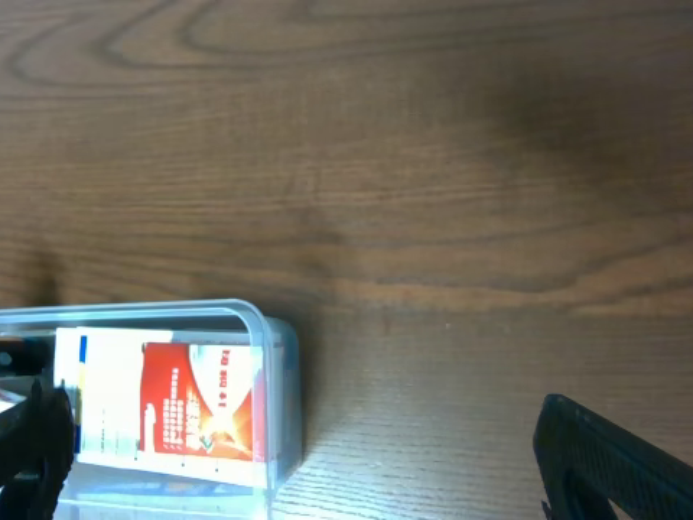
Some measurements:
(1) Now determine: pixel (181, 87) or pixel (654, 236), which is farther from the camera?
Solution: Pixel (181, 87), I'd say.
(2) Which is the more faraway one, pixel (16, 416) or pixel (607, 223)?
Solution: Pixel (607, 223), I'd say.
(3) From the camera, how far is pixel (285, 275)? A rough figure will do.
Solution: About 349 mm.
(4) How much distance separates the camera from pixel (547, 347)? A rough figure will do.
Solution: It's about 305 mm away.
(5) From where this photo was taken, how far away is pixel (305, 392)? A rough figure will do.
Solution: Maybe 334 mm.
